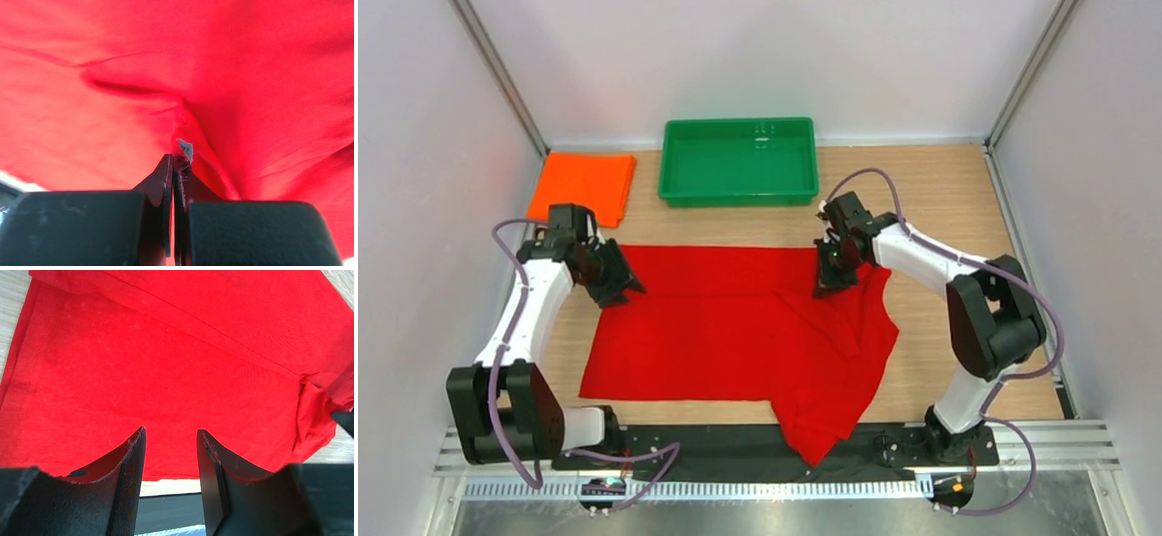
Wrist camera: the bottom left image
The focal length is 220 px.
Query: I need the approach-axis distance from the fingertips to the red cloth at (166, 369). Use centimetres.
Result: 10.4
